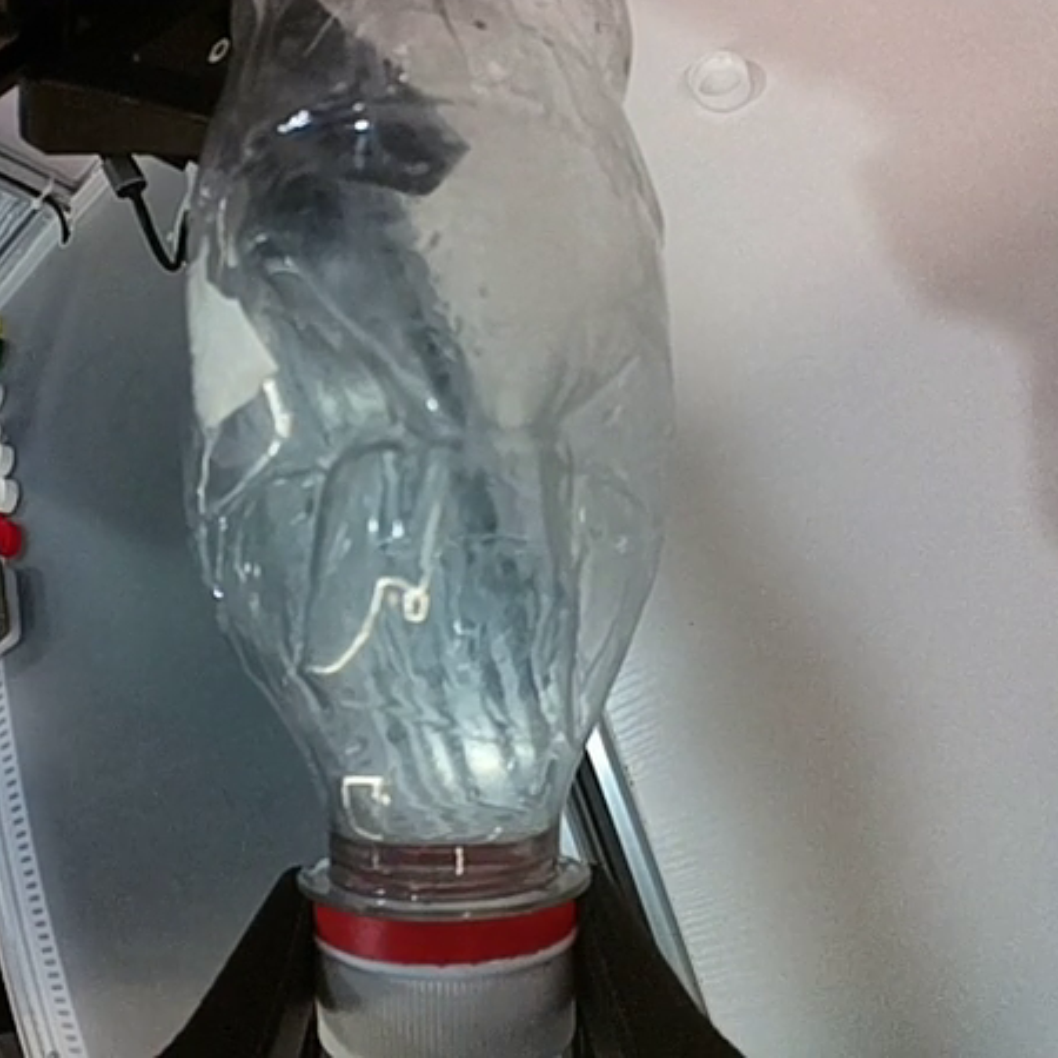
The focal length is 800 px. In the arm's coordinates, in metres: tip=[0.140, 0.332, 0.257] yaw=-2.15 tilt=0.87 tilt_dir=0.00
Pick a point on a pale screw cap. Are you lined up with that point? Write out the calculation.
Pale screw cap: pixel (443, 1019)
Where the gripper would land, going straight down: (775, 747)
Error right in the picture ~ 0.013 m (measured parallel to the ground, though from here the point appears left of the landing spot)
Error up in the picture ~ -0.006 m
Picture right, in the arm's axes = (cos(yaw), sin(yaw)) = (cos(-2.15), sin(-2.15)) = (-0.547, -0.837)
Picture up, in the arm's axes = (-sin(yaw), cos(yaw)) = (0.837, -0.547)
Move = error right * picture right + error up * picture up = 0.013 * (-0.547, -0.837) + (-0.006) * (0.837, -0.547) = (-0.012, -0.008) m
Goal = tip + move = (0.140, 0.332) + (-0.012, -0.008) = (0.128, 0.324) m
Length of the move = sqrt((-0.012)**2 + (-0.008)**2) = 0.014 m
Lined up (within 0.02 m)? 0.014 < 0.02, so yes
